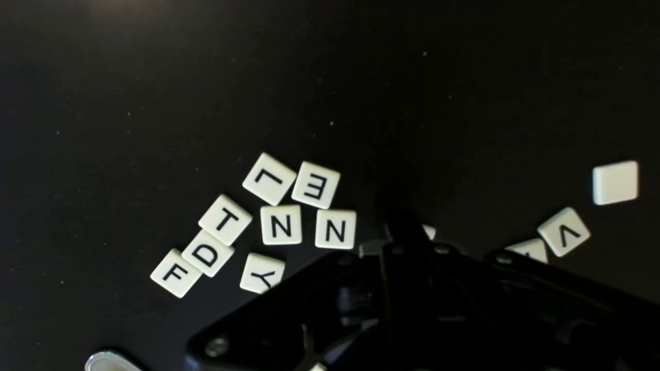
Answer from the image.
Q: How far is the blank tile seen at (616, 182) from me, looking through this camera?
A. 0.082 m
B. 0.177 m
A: B.
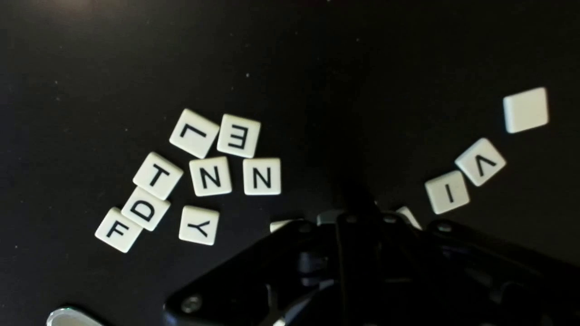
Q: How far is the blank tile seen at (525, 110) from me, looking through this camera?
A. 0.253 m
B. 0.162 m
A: B.
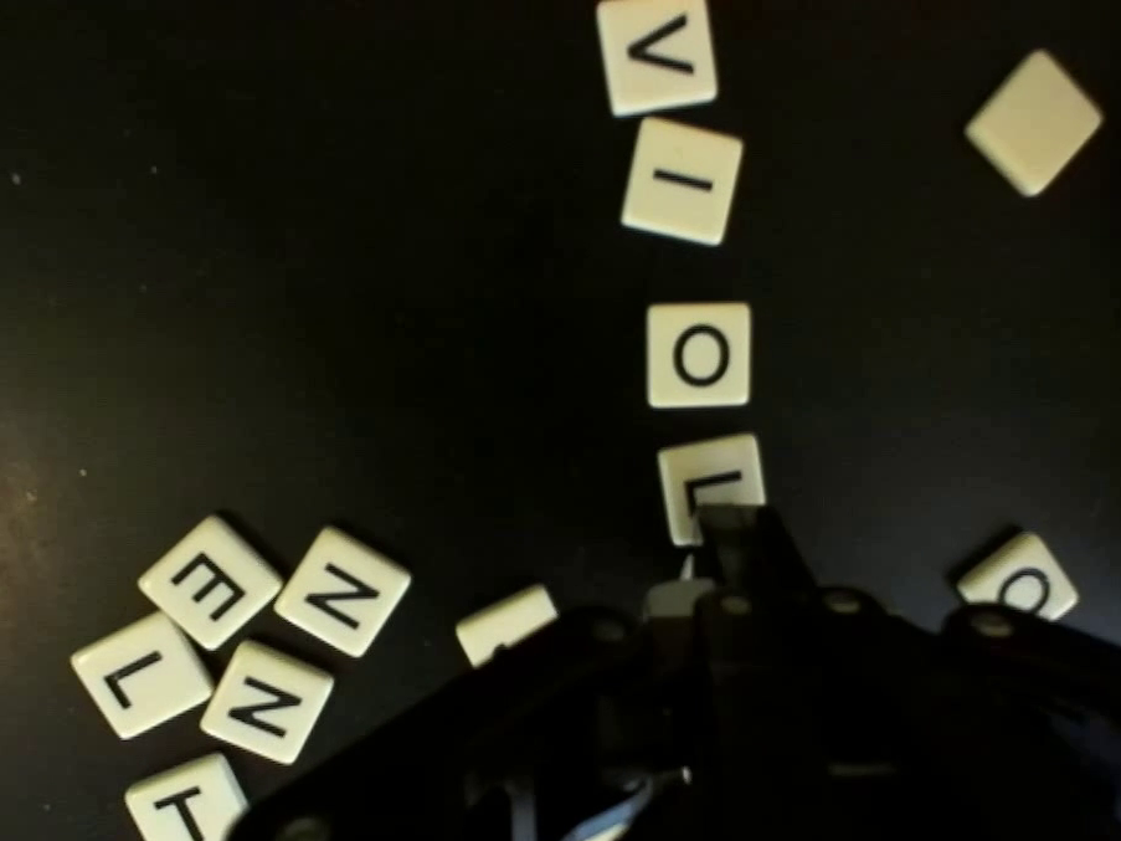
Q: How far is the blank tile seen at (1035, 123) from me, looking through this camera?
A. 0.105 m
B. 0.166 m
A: B.
